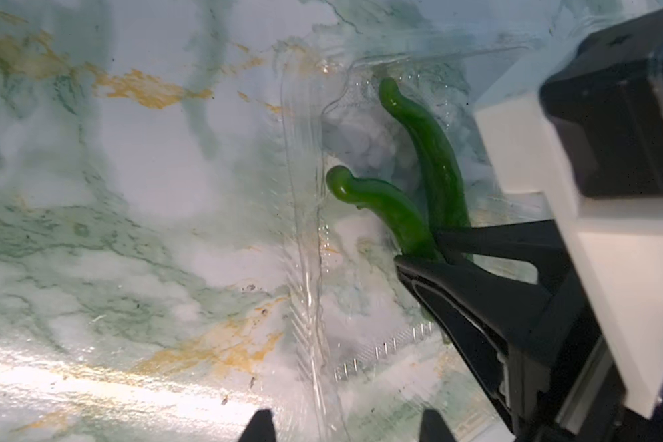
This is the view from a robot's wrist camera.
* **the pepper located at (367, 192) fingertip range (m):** 0.115
